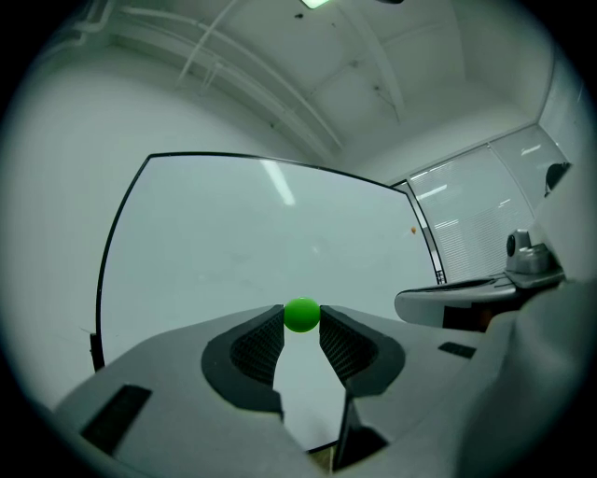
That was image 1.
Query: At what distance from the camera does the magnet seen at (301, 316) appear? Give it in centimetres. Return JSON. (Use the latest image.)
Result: {"estimate_cm": 9.7}
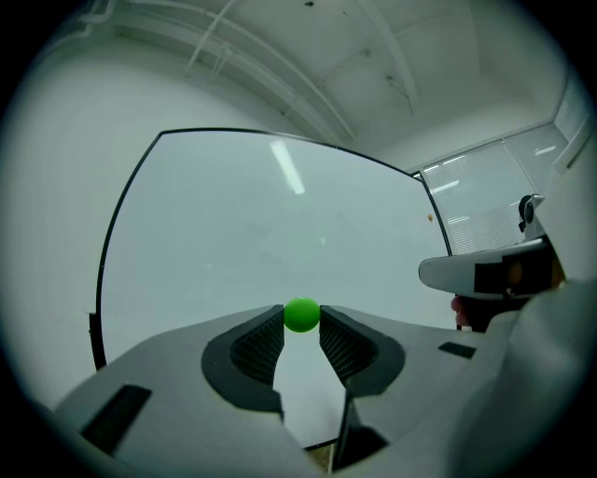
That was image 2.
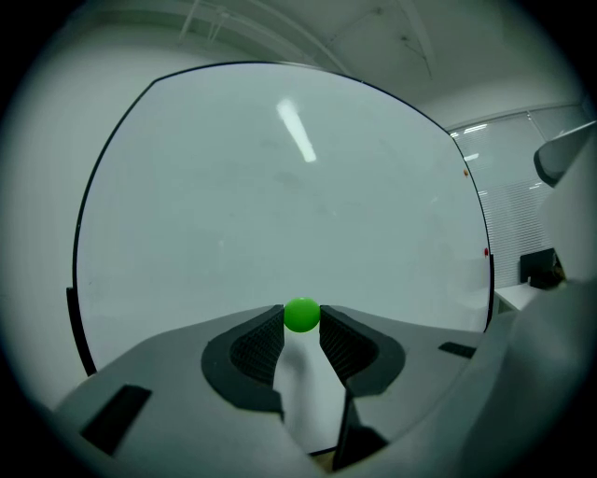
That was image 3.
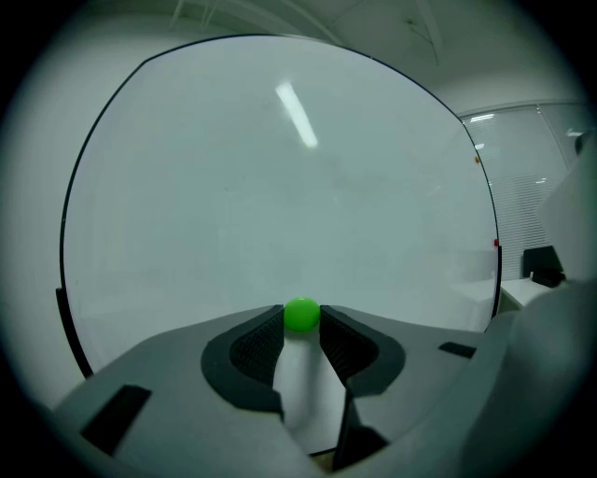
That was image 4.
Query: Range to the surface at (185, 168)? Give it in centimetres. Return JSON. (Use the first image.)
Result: {"estimate_cm": 33.1}
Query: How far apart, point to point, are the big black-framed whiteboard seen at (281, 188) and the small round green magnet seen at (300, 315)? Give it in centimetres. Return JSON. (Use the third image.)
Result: {"estimate_cm": 13.4}
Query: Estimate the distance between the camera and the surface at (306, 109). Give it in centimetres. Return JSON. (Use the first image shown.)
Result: {"estimate_cm": 168.1}
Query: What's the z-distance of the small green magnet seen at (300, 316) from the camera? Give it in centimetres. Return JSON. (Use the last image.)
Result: {"estimate_cm": 9.9}
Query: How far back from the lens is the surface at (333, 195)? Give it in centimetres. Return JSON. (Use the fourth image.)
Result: {"estimate_cm": 12.2}
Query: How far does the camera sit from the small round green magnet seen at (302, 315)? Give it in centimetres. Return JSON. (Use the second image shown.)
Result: {"estimate_cm": 9.7}
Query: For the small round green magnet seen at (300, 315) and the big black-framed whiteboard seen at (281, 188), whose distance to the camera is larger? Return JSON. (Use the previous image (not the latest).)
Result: {"estimate": "big black-framed whiteboard"}
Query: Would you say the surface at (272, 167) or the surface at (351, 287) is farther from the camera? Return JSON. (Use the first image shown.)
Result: {"estimate": "surface at (272, 167)"}
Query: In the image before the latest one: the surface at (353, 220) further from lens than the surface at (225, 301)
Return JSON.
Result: {"estimate": true}
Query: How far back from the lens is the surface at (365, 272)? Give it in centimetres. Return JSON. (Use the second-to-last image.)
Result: {"estimate_cm": 16.3}
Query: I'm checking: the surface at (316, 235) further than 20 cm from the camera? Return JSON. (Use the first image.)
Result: {"estimate": true}
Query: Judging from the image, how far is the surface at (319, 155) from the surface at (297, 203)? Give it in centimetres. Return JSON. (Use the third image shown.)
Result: {"estimate_cm": 8.3}
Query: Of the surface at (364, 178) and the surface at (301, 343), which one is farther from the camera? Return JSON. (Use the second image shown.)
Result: {"estimate": "surface at (364, 178)"}
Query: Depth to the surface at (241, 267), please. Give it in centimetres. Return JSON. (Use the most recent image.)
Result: {"estimate_cm": 10.2}
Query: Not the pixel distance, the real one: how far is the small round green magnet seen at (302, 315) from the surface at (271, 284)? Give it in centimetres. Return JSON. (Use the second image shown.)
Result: {"estimate_cm": 16.6}
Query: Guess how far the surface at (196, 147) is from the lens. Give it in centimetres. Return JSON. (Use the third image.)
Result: {"estimate_cm": 14.6}
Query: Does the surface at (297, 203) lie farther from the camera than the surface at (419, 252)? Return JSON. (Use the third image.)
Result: {"estimate": false}
